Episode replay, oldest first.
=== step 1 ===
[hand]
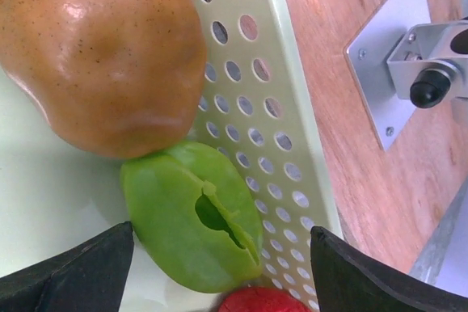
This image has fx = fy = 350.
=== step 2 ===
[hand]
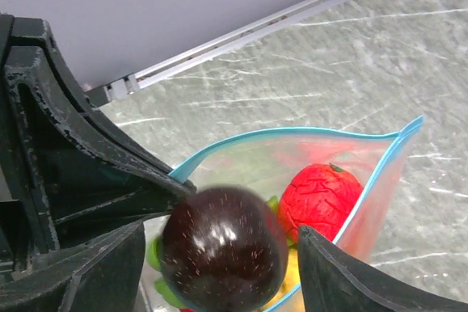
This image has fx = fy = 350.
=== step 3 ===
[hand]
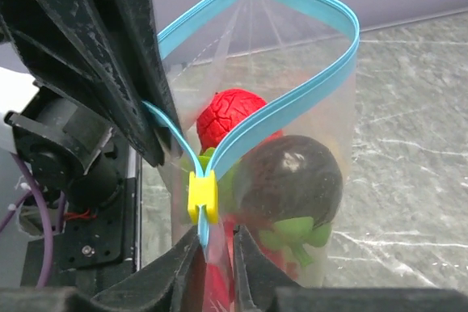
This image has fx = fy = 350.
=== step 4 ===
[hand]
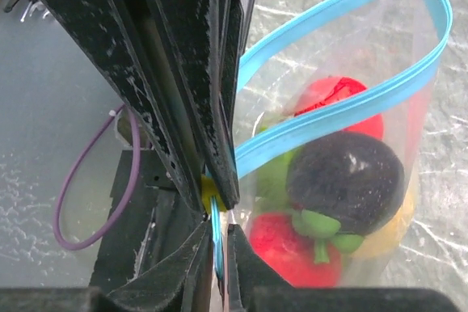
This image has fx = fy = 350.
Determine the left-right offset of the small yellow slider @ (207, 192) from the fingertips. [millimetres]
3 millimeters to the left
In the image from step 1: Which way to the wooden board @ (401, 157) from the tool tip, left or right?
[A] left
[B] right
[B]
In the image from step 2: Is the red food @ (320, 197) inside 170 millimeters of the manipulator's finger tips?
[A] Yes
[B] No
[A]
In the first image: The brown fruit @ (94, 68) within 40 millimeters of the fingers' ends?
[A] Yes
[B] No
[B]
